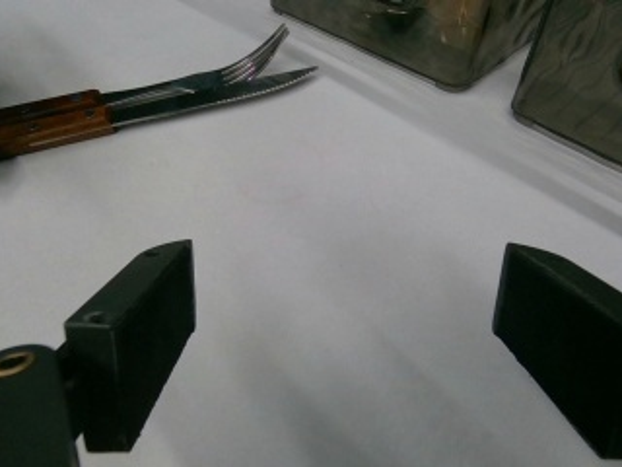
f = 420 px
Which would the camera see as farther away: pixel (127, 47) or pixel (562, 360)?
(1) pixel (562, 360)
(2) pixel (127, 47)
(2) pixel (127, 47)
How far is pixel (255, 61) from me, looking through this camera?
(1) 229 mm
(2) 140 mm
(1) 229 mm
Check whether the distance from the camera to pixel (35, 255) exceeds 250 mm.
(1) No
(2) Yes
(1) No
